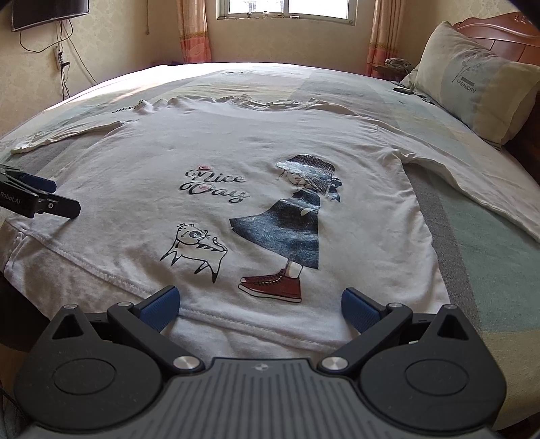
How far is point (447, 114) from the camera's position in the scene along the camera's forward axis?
0.635 metres

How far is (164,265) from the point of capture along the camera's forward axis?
16.5cm

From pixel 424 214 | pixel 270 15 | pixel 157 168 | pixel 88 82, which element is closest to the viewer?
pixel 424 214

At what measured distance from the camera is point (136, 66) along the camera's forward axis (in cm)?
194.1

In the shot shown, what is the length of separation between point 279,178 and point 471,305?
21.3 centimetres

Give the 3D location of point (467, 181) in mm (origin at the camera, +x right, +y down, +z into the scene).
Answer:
(297, -73, 265)

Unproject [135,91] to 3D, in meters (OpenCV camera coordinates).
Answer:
(-0.414, -0.464, 0.658)

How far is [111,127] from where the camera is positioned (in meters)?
0.380

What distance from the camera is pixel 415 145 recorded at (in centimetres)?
34.3

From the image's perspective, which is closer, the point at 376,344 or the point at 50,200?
the point at 376,344

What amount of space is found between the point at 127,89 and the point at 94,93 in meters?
0.256

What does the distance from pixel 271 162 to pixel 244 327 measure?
0.187 m

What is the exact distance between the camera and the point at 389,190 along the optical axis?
24.0 cm

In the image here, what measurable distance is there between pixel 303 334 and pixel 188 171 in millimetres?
200

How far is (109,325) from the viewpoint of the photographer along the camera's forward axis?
77 mm

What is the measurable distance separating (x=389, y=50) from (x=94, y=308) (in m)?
2.631

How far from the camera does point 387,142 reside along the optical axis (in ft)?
1.082

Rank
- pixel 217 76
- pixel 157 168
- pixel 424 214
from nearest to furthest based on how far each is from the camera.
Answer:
pixel 424 214 < pixel 157 168 < pixel 217 76

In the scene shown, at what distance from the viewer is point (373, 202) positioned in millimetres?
222

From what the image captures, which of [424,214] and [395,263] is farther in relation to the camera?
[424,214]

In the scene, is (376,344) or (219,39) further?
(219,39)

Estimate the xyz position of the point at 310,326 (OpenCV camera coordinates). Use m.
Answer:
(0.028, 0.053, 0.134)

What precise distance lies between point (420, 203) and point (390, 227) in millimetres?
69
